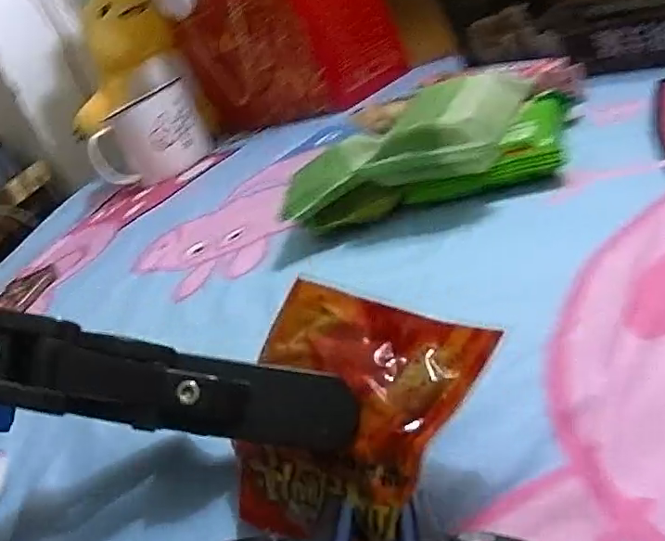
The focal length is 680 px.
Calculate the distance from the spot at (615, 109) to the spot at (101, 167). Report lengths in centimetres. 49.4 cm
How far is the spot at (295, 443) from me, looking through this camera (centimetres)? 14.3 cm
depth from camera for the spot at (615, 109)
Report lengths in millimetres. 308 mm
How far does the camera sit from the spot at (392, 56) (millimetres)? 597 mm
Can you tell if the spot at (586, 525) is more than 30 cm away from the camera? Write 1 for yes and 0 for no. 0
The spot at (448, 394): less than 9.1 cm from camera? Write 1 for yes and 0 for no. 0
